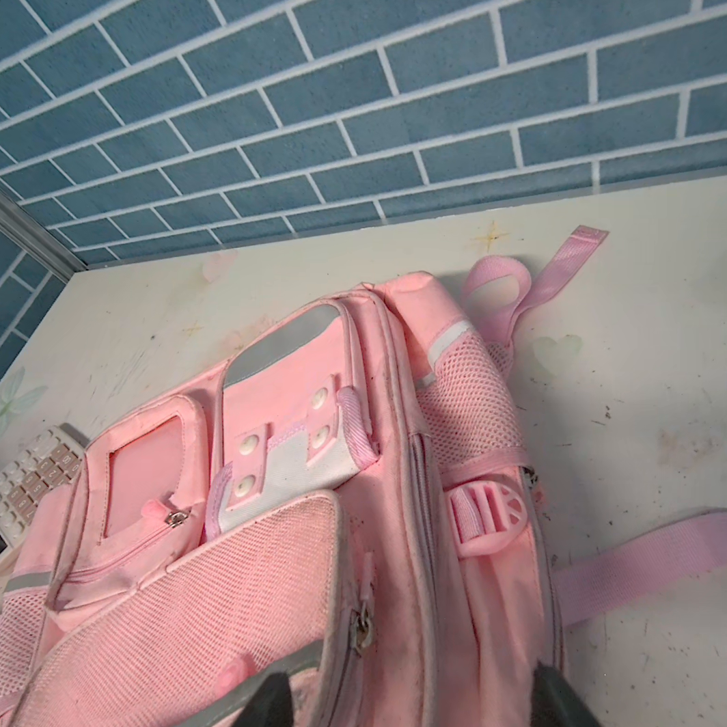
- How far forward must the end effector still travel before its fingertips draw even with the bag seen at (x=290, y=522)?
A. 0.6 in B. 1.2 in C. 4.8 in D. 2.4 in
- C.
- is it lined up with the bag seen at (x=290, y=522) within 1.2 in or not
A. Yes B. No
- B.
